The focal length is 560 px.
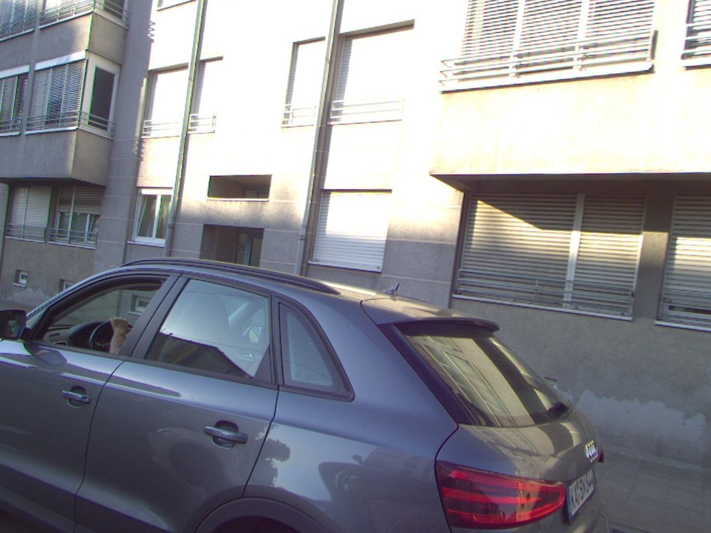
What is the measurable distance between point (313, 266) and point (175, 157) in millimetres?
4935

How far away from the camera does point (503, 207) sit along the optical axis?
8.12 metres

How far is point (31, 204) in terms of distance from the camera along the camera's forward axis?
17.1 m

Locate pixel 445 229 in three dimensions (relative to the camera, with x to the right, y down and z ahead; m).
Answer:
(1.38, -0.54, 8.47)

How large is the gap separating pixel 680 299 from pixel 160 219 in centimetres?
1101

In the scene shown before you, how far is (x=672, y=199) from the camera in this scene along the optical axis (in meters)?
6.74

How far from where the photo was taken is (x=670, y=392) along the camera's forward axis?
21.2 feet

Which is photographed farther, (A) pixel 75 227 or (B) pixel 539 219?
(A) pixel 75 227

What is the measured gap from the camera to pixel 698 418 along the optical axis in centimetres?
626

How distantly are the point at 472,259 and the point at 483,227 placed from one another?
18.9 inches

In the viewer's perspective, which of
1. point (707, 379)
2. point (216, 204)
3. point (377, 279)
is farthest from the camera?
point (216, 204)

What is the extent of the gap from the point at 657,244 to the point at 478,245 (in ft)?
8.00

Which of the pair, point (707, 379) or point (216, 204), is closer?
point (707, 379)

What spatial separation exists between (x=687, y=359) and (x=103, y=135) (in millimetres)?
13636

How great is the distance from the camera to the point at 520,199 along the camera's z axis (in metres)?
7.95

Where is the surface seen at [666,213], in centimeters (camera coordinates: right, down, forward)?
(384, -63, 677)

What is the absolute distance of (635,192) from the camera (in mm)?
7026

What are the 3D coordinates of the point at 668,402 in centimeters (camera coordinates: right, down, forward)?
(377, 157, 644)

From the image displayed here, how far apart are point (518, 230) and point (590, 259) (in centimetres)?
109

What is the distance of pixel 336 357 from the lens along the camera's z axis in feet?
10.2

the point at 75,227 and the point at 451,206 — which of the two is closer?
the point at 451,206

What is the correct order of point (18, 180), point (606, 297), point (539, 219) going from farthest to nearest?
1. point (18, 180)
2. point (539, 219)
3. point (606, 297)

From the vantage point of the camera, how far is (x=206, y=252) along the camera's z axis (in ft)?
39.7
